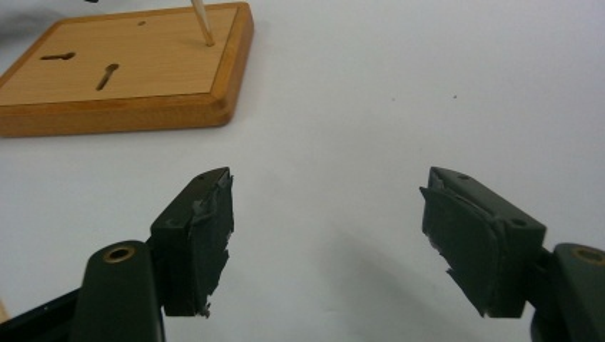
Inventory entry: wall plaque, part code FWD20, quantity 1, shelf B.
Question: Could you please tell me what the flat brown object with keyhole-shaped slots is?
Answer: It is a wooden board with a bevelled edge.

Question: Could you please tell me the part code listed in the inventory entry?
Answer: The part code is FWD20.

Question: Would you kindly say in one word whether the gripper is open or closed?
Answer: Open

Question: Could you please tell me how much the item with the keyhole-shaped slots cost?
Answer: The photo can't show its price.

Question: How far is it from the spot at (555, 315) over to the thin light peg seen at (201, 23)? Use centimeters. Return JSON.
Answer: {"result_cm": 22.5}

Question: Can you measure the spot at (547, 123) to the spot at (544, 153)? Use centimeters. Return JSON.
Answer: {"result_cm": 2.3}

